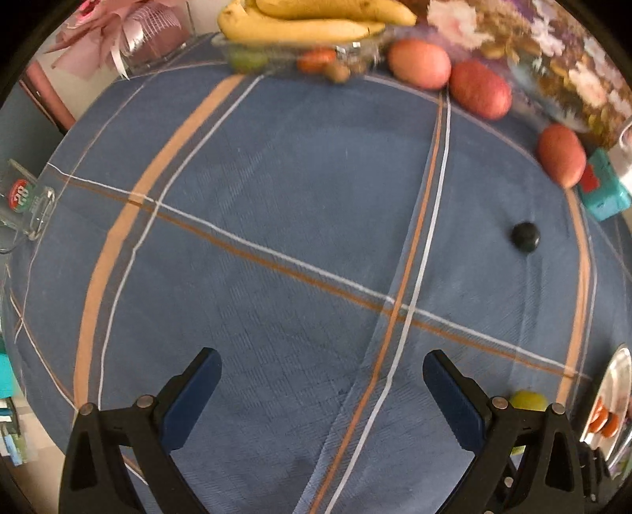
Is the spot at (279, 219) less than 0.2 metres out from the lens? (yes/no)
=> Yes.
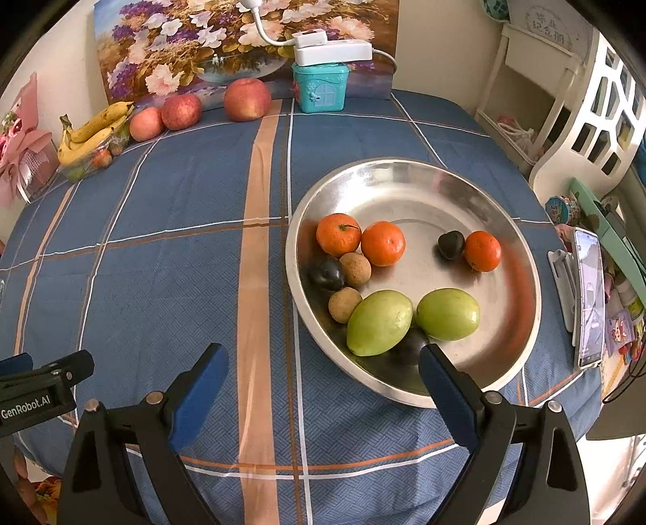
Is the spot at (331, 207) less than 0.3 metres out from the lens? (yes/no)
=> Yes.
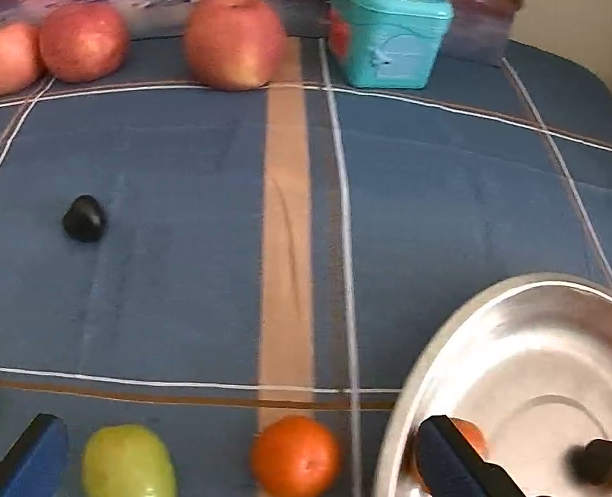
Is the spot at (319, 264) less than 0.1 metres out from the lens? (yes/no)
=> No.
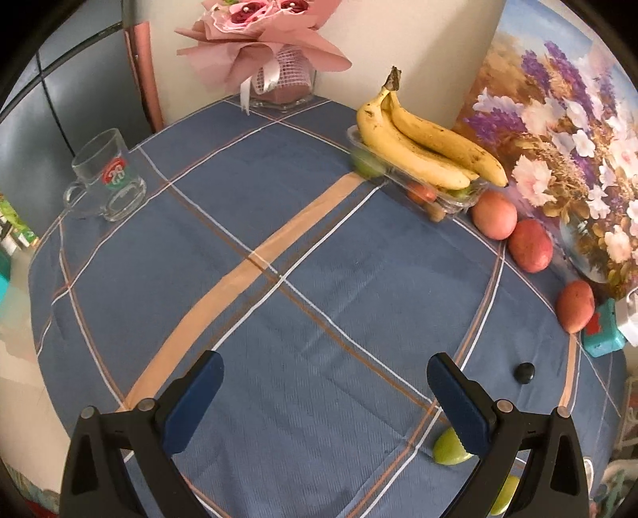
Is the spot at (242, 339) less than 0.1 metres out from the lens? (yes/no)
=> No.
